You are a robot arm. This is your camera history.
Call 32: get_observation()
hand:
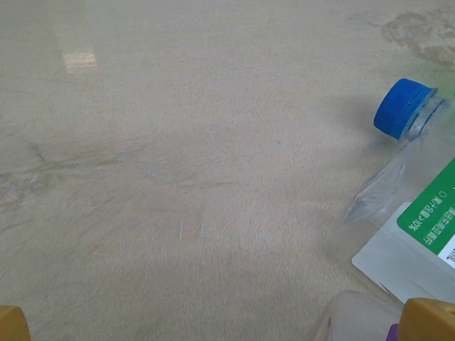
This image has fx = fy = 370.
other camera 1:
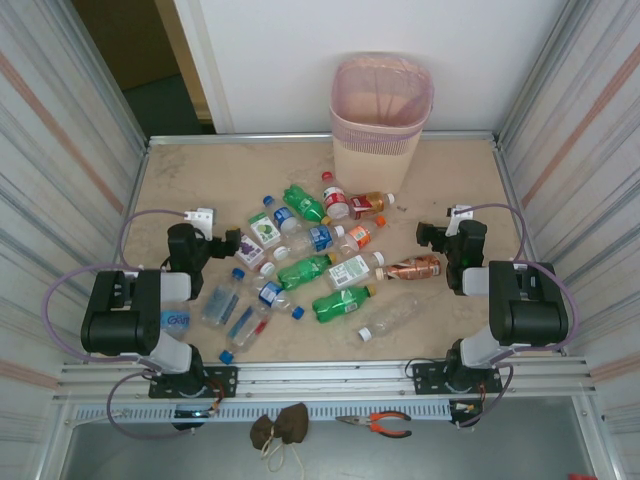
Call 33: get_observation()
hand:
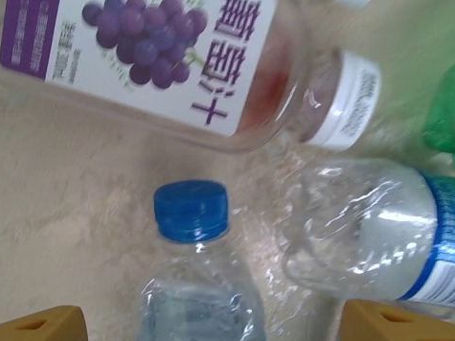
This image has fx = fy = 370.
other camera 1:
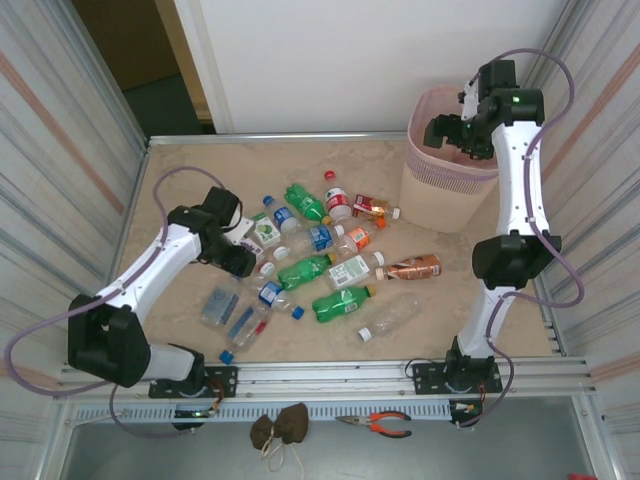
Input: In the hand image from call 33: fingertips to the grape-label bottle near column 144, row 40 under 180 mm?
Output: yep
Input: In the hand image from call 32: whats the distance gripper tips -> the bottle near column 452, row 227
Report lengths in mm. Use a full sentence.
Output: The gap between the jaw tips and the bottle near column 452, row 227 is about 100 mm.
